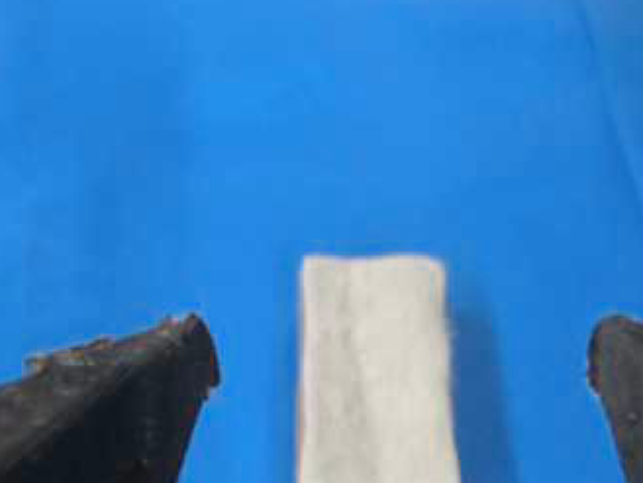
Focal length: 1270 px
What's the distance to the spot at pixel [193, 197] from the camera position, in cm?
54.3 cm
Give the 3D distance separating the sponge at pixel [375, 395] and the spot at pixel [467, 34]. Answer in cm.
23.0 cm
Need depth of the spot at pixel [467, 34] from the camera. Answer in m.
0.611 m
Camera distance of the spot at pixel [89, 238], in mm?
528 mm
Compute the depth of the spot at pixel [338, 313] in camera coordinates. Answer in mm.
471 mm
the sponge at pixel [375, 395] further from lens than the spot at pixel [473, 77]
no
